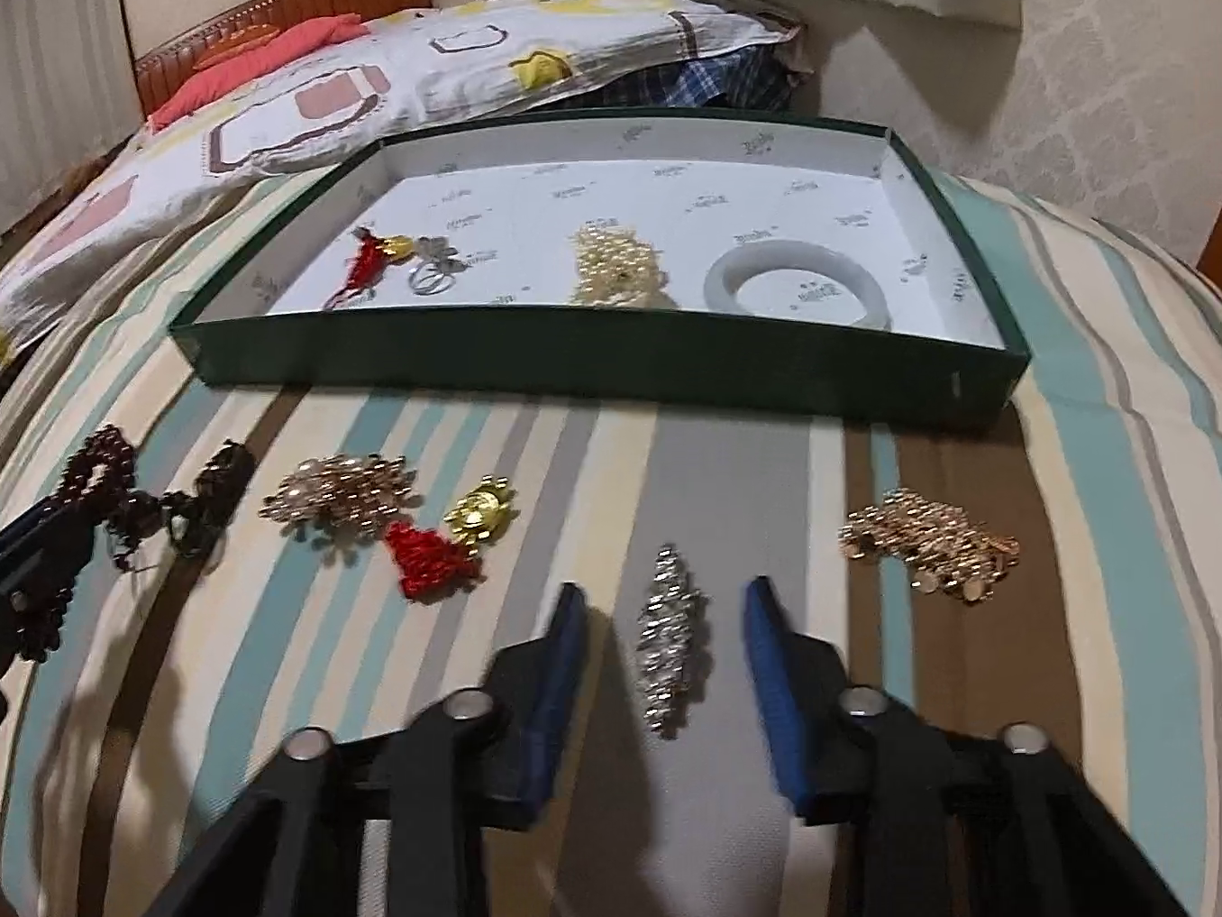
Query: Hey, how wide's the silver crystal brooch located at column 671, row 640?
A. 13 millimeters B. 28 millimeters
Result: A. 13 millimeters
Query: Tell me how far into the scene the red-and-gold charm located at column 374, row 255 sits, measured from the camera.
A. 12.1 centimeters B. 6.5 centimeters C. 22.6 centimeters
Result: C. 22.6 centimeters
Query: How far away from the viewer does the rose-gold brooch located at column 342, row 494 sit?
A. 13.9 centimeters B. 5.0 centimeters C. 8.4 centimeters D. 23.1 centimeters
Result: A. 13.9 centimeters
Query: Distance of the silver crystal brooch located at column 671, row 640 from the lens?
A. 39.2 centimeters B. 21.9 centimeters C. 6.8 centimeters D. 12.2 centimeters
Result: D. 12.2 centimeters
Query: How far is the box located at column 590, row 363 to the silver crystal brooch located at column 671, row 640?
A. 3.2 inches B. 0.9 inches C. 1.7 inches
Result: A. 3.2 inches
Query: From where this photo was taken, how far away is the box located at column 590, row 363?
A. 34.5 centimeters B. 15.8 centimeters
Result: B. 15.8 centimeters
